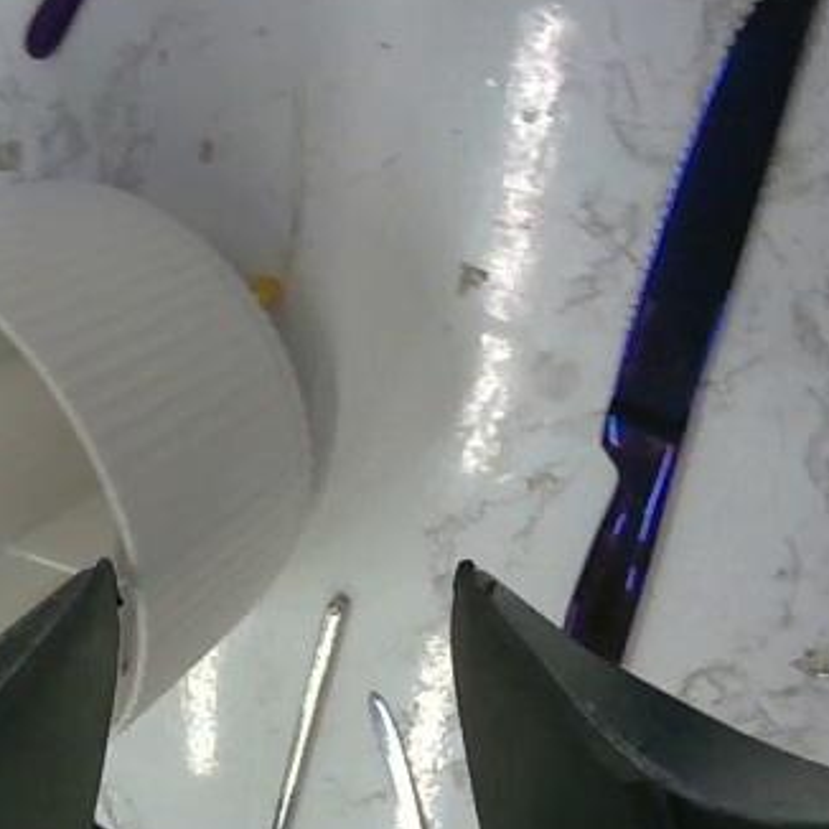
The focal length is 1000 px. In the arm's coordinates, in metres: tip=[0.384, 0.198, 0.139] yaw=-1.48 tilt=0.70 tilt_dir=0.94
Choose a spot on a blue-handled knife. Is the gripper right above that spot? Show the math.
Blue-handled knife: at (715, 186)
Where the gripper would land: (556, 358)
Gap right in the image ~ 0.031 m
Gap up in the image ~ 0.045 m
Image right, in the arm's axes = (cos(yaw), sin(yaw)) = (cos(-1.48), sin(-1.48)) = (0.091, -0.996)
Image up, in the arm's axes = (-sin(yaw), cos(yaw)) = (0.996, 0.091)
Move = gap right * image right + gap up * image up = 0.031 * (0.091, -0.996) + 0.045 * (0.996, 0.091) = (0.048, -0.027) m
Target = tip + move = (0.384, 0.198) + (0.048, -0.027) = (0.432, 0.171) m
Distance to move = sqrt(0.048**2 + (-0.027)**2) = 0.055 m
Lined up (within 0.02 m)? 0.055 >= 0.02, so no
